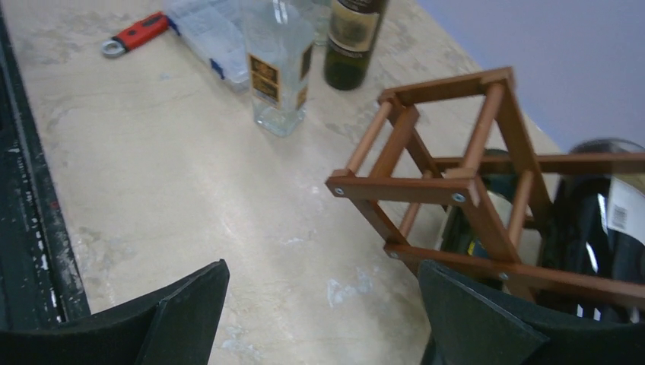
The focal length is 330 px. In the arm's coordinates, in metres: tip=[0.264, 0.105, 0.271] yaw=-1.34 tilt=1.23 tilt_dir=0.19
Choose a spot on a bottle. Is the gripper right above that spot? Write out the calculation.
Bottle: pixel (345, 58)
Going straight down, the gripper lands at: (295, 325)
Gap right in the image ≈ 0.058 m
Gap up in the image ≈ 0.359 m
Image right, in the arm's axes = (cos(yaw), sin(yaw)) = (cos(-1.34), sin(-1.34)) = (0.229, -0.973)
Image up, in the arm's axes = (-sin(yaw), cos(yaw)) = (0.973, 0.229)
Move = gap right × image right + gap up × image up = 0.058 × (0.229, -0.973) + 0.359 × (0.973, 0.229) = (0.363, 0.026) m
Target = tip + move = (0.264, 0.105) + (0.363, 0.026) = (0.627, 0.131) m
Distance to move = √(0.363² + 0.026²) = 0.364 m
Lined up (within 0.02 m)? 0.364 ≥ 0.02, so no
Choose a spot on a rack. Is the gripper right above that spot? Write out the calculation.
Rack: pixel (449, 185)
Going straight down, the gripper lands at: (295, 325)
Gap right in the image ≈ 0.087 m
Gap up in the image ≈ 0.064 m
Image right, in the arm's axes = (cos(yaw), sin(yaw)) = (cos(-1.34), sin(-1.34)) = (0.229, -0.973)
Image up, in the arm's axes = (-sin(yaw), cos(yaw)) = (0.973, 0.229)
Move = gap right × image right + gap up × image up = 0.087 × (0.229, -0.973) + 0.064 × (0.973, 0.229) = (0.082, -0.070) m
Target = tip + move = (0.264, 0.105) + (0.082, -0.070) = (0.346, 0.035) m
Distance to move = √(0.082² + (-0.070)²) = 0.108 m
Lined up (within 0.02 m)? 0.108 ≥ 0.02, so no
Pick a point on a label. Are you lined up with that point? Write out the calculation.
Label: pixel (361, 24)
Going straight down, the gripper lands at: (295, 325)
Gap right in the image ≈ 0.067 m
Gap up in the image ≈ 0.353 m
Image right, in the arm's axes = (cos(yaw), sin(yaw)) = (cos(-1.34), sin(-1.34)) = (0.229, -0.973)
Image up, in the arm's axes = (-sin(yaw), cos(yaw)) = (0.973, 0.229)
Move = gap right × image right + gap up × image up = 0.067 × (0.229, -0.973) + 0.353 × (0.973, 0.229) = (0.359, 0.016) m
Target = tip + move = (0.264, 0.105) + (0.359, 0.016) = (0.623, 0.121) m
Distance to move = √(0.359² + 0.016²) = 0.359 m
Lined up (within 0.02 m)? 0.359 ≥ 0.02, so no
